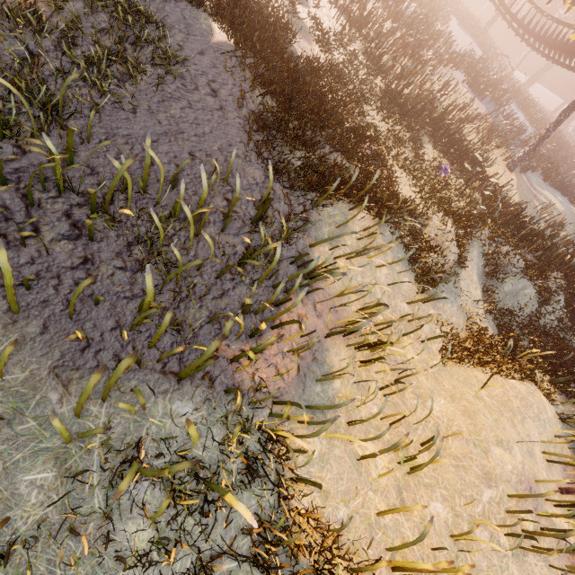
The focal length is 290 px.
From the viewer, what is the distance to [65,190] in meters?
4.09

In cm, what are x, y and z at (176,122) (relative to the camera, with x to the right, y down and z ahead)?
(-225, -334, 582)

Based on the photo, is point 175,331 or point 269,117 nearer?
point 175,331

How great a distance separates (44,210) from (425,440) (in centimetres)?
799

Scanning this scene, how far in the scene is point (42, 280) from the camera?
3475mm

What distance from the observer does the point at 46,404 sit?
300 centimetres

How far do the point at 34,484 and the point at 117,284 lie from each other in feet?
7.36

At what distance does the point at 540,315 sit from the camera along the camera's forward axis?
1265cm

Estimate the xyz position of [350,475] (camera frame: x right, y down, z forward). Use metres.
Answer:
(1.10, 3.27, 4.99)

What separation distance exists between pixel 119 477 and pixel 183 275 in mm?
2616

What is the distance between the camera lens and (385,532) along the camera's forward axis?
465 cm

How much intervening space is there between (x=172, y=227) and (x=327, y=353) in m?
3.75

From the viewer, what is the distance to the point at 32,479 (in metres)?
2.72

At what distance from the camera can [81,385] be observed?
322 cm

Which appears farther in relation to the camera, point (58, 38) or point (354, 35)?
point (354, 35)

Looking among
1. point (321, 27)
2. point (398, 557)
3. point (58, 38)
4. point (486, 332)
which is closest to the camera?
point (398, 557)

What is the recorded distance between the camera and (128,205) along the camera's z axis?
4242mm

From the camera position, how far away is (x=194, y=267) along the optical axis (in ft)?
15.1

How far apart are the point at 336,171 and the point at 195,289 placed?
19.8ft

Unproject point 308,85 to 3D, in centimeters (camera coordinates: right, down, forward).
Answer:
(70, -672, 958)

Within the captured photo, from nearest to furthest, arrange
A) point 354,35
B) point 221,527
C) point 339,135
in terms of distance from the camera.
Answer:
point 221,527 < point 339,135 < point 354,35

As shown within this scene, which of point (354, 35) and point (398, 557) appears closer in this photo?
point (398, 557)

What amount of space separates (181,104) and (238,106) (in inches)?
63.8
